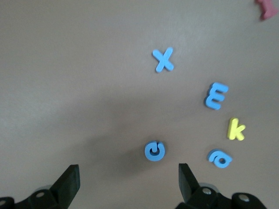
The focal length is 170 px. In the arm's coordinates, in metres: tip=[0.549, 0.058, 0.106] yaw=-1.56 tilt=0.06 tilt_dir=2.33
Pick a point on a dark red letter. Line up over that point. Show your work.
Dark red letter: pixel (265, 8)
Going straight down, the gripper lands at: (135, 133)
Offset right in the picture: about 0.177 m
Offset up in the picture: about 0.175 m
Picture right, in the arm's axes = (cos(yaw), sin(yaw)) = (cos(-1.56), sin(-1.56)) = (0.011, -1.000)
Picture up, in the arm's axes = (-sin(yaw), cos(yaw)) = (1.000, 0.011)
Move = offset right * picture right + offset up * picture up = 0.177 * (0.011, -1.000) + 0.175 * (1.000, 0.011) = (0.177, -0.175) m
Target = tip + move = (0.549, 0.058) + (0.177, -0.175) = (0.726, -0.117) m
Distance to move = sqrt(0.177^2 + (-0.175)^2) = 0.249 m
Already lined up (within 0.02 m)? 0.249 >= 0.02, so no
